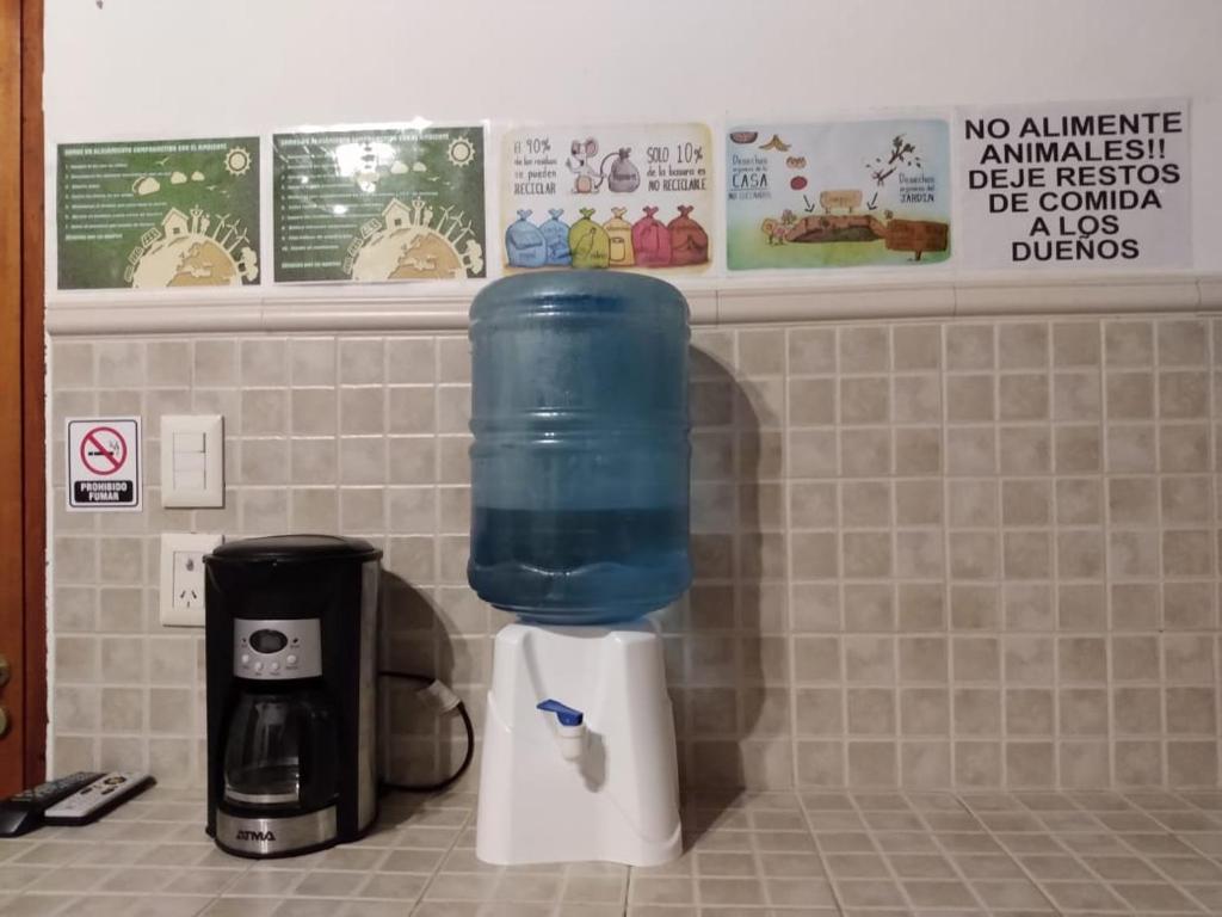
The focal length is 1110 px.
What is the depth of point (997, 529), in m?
1.36
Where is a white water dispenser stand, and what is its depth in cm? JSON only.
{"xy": [578, 749], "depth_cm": 114.4}
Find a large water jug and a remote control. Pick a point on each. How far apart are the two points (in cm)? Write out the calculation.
Large water jug: pixel (579, 447), depth ≈ 123.5 cm
Remote control: pixel (98, 798), depth ≈ 131.0 cm
Offset in the image plane ≈ 70.2 cm
Depth offset = 131.0 − 123.5 = 7.5 cm
Total distance = √(offset in the image plane² + depth offset²) = √(70.2² + 7.5²) = 70.6 cm
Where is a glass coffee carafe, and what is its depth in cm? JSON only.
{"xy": [283, 750], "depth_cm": 122.4}
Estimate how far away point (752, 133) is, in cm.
137.8
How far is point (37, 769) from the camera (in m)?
1.43
